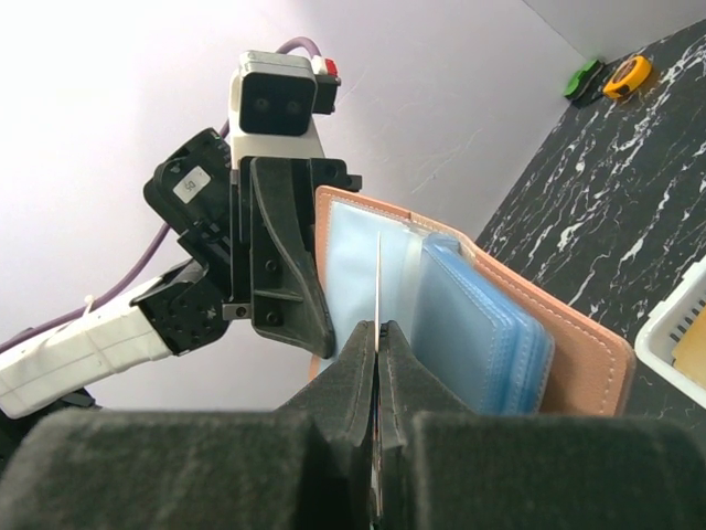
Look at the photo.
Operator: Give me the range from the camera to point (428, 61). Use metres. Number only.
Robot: 0.788
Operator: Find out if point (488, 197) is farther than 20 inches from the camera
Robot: yes
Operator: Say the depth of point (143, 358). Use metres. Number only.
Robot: 0.403
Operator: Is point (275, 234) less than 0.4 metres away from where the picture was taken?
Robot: yes
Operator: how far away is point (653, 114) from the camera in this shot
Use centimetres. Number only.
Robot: 56.1
